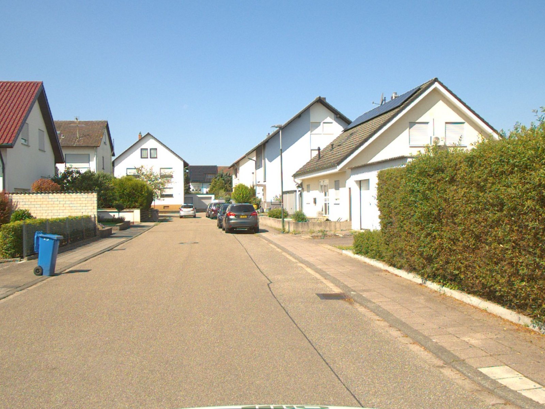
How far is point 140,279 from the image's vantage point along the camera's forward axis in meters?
11.3

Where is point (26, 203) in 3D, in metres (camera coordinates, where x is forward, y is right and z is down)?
(24.71, -11.21, -0.02)

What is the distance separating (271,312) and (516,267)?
326 centimetres

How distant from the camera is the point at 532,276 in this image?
6.49 m

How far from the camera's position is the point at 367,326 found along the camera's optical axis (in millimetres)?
7072

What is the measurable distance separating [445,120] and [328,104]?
26.5m

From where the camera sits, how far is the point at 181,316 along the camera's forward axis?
7.42m

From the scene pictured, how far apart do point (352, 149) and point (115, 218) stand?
57.1 ft

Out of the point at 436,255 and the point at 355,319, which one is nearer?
the point at 355,319

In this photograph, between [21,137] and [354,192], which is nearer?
[354,192]

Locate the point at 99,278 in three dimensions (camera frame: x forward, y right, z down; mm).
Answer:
(11466, -3626, 1477)

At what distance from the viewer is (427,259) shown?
9735 millimetres

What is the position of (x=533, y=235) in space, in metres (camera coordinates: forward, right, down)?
(6.19, 2.89, 0.33)

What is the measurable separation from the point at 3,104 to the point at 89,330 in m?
27.0

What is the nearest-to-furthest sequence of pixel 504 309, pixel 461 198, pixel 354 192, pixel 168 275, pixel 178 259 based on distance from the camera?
1. pixel 504 309
2. pixel 461 198
3. pixel 168 275
4. pixel 178 259
5. pixel 354 192

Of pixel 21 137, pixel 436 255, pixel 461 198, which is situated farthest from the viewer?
pixel 21 137

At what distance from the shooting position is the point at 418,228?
963 centimetres

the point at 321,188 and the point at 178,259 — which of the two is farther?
the point at 321,188

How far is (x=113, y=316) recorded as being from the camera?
297 inches

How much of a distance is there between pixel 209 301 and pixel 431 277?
3967 millimetres

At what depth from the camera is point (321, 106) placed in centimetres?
5693

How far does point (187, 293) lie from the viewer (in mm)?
9483

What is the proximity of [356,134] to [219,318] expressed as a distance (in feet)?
92.2
